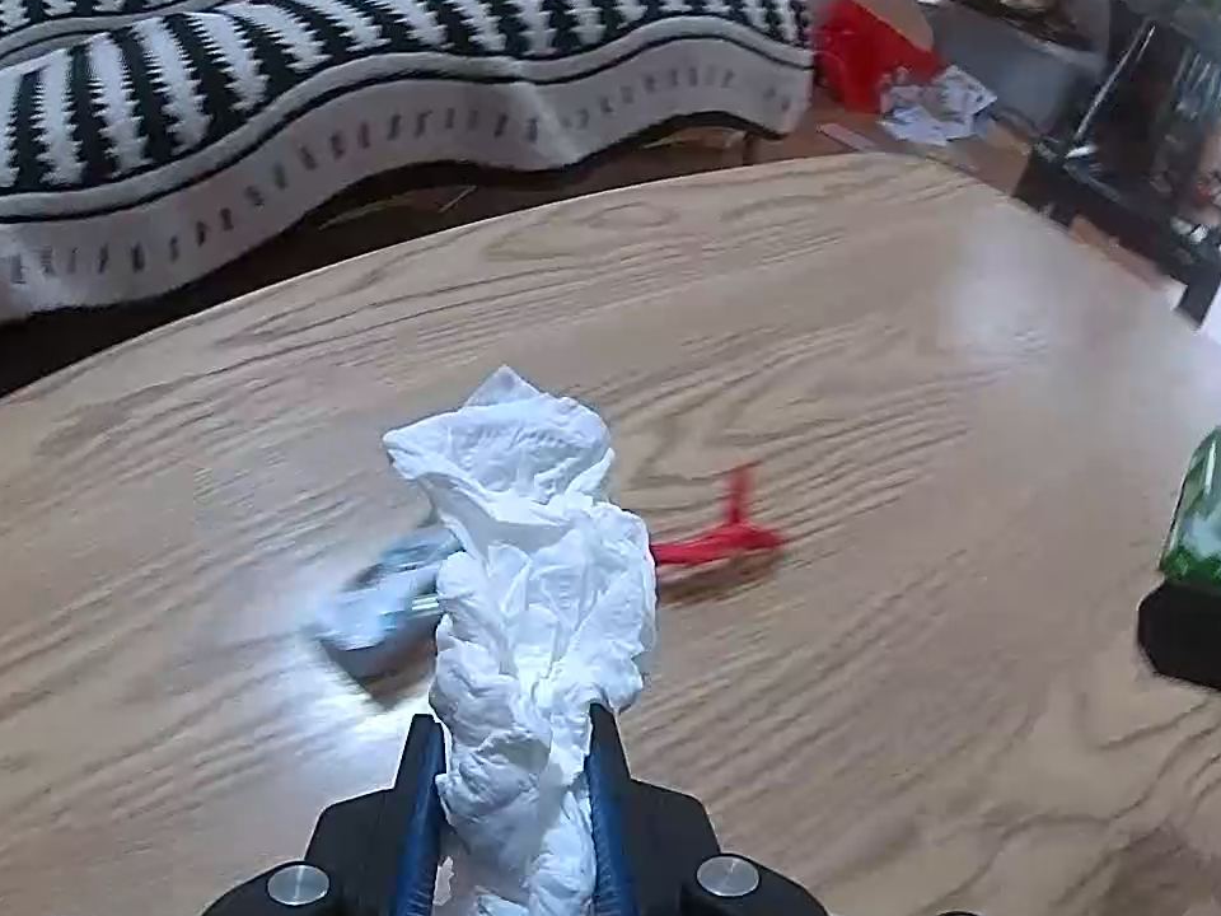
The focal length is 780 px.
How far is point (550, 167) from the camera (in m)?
0.77
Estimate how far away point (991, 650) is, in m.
0.23
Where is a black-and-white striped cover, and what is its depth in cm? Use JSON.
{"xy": [120, 166], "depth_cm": 58.8}
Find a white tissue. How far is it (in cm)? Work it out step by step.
Position in the image: (544, 596)
Edge pixels: (430, 699), (642, 682)
Span in the image = sqrt((642 - 430)^2 + (699 - 682)^2) = 213 px
Real span ≈ 3.3 cm
Distance = focal length * real span / span in the image = 780 * 3.3 / 213 = 12.1 cm
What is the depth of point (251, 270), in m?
0.71
